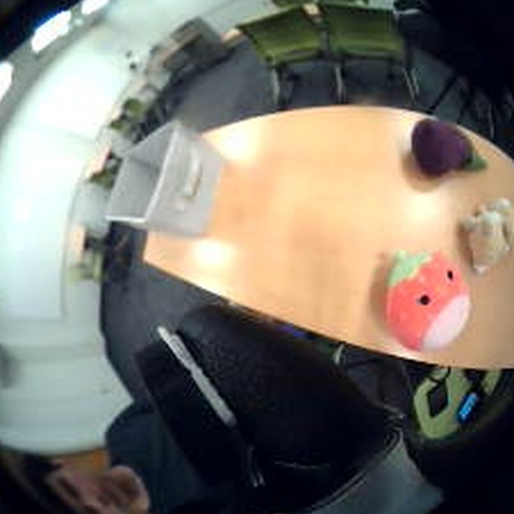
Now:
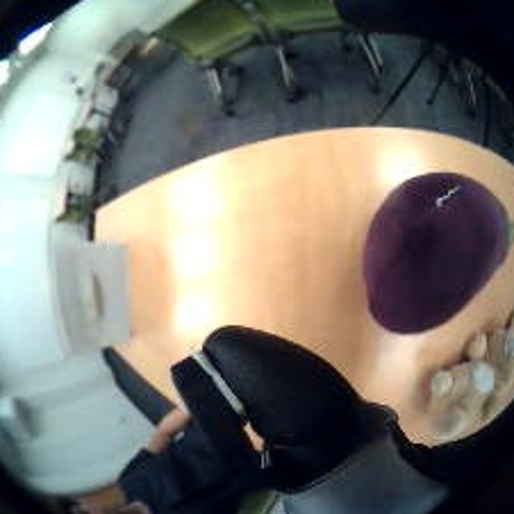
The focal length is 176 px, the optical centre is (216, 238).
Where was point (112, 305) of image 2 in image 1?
[202, 198]
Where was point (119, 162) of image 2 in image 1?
hidden
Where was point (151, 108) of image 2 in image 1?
[204, 95]
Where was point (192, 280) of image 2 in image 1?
[299, 170]
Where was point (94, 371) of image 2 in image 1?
[87, 338]
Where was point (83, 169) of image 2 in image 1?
[123, 139]
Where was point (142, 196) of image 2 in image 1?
[246, 124]
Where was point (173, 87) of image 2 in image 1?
[230, 80]
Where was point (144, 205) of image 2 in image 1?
[248, 129]
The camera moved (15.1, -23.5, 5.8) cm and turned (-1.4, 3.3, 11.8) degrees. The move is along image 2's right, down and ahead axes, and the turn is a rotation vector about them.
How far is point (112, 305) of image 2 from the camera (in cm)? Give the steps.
Same point in image 1: (202, 198)
Lens distortion: too large to triangulate
Depth by eye ≈ 32.8 cm
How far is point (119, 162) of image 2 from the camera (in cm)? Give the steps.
Same point in image 1: hidden, so can't triangulate
Depth by eye ≈ 209.8 cm
